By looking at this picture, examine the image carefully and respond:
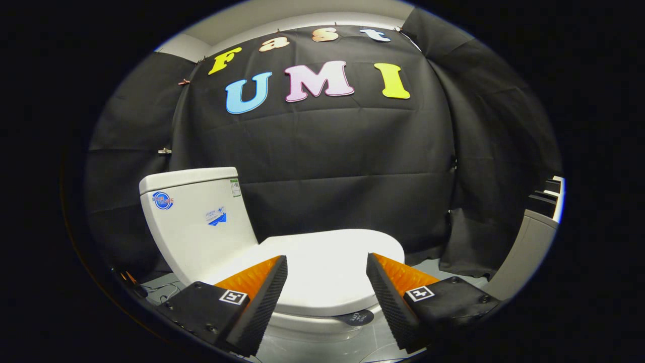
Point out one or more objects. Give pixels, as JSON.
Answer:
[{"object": "tank", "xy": [196, 222]}, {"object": "toilet lid", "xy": [328, 270]}]

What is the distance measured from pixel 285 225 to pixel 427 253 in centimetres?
85.2

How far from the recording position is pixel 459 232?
2.132ft

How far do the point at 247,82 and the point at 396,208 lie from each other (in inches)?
47.17

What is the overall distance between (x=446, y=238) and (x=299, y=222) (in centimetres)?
86.3

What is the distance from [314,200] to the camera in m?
0.782

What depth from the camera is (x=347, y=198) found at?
0.773m

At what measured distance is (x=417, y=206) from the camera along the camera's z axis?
2.489 feet

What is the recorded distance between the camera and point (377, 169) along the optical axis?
74.9cm

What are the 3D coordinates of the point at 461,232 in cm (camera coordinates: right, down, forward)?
(73.1, 27.3, 64.0)

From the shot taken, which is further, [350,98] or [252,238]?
[350,98]

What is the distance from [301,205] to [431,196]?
68.0 cm

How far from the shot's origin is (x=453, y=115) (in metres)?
0.637

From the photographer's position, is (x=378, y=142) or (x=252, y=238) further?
(x=378, y=142)

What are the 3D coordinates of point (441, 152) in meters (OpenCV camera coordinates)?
(0.613, -0.219, 0.710)

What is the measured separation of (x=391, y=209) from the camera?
30.24 inches

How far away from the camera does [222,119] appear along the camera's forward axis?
29.65 inches
